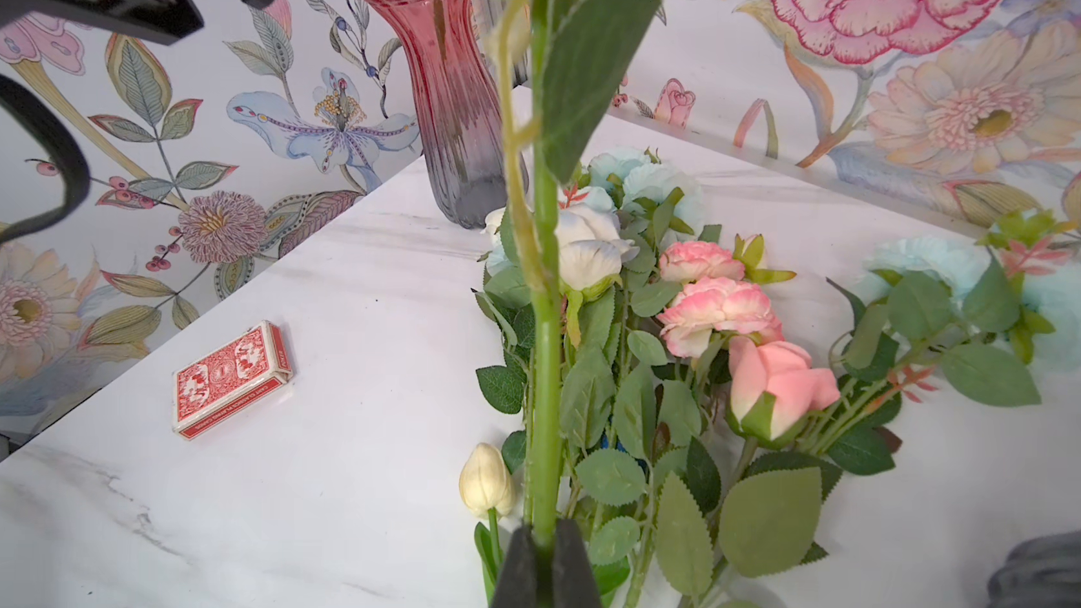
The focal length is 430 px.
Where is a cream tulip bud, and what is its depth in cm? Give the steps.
Position in the image: (488, 487)
Edges: (461, 493), (508, 472)
Size in pixels = sqrt((508 - 461)^2 + (493 - 472)^2) = 51 px
True size ≈ 3.3 cm
Depth = focal length * true size / size in pixels = 430 * 3.3 / 51 = 27.8 cm
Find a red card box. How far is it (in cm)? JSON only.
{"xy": [247, 369], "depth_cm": 38.6}
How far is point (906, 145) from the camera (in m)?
0.379
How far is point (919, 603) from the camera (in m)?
0.229
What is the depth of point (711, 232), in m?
0.377
